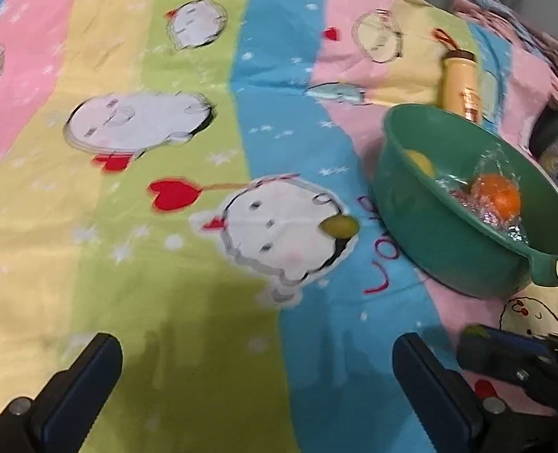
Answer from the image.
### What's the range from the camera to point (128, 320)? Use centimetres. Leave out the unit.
16.4

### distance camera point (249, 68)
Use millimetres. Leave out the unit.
433

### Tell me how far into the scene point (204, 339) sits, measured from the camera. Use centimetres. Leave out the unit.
16.7

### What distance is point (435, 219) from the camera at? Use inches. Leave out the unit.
7.8

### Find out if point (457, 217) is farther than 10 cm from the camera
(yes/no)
Yes

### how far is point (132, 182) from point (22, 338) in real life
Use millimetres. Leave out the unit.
149

